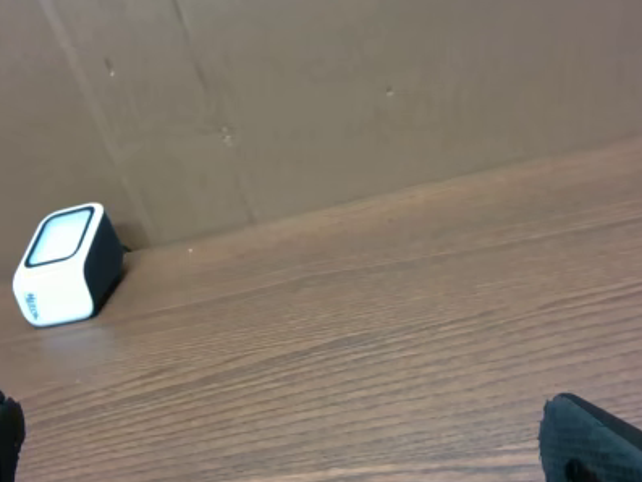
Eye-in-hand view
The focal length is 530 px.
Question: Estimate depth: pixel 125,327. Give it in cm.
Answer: 51.7 cm

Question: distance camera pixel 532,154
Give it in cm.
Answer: 59.9 cm

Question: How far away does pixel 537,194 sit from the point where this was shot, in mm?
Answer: 531 mm

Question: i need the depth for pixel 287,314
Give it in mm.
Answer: 462 mm

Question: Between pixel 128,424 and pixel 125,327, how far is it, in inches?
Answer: 5.8 in

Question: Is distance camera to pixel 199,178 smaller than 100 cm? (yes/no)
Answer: Yes

